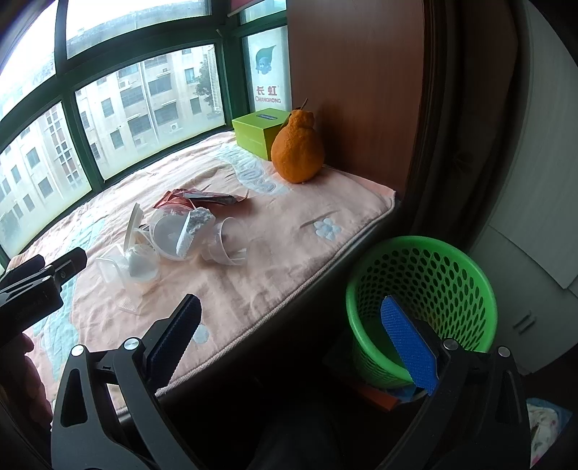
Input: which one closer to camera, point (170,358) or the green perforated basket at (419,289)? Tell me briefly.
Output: Going with point (170,358).
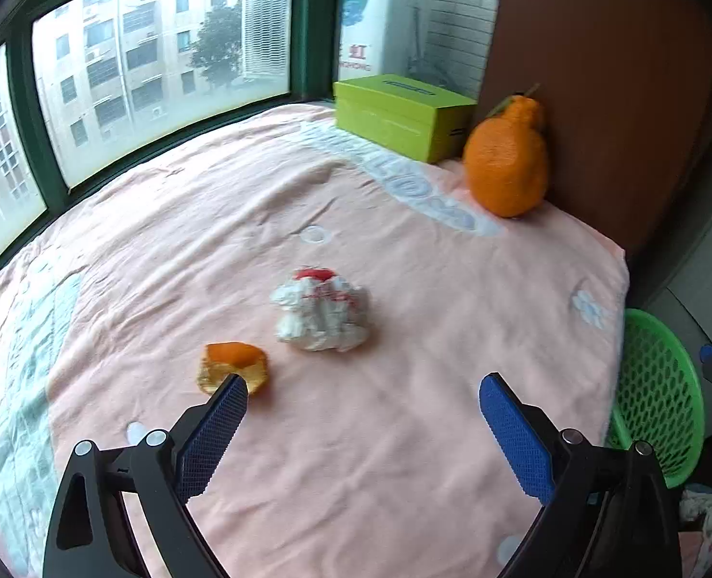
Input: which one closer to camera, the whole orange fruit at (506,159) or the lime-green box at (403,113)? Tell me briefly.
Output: Going with the whole orange fruit.
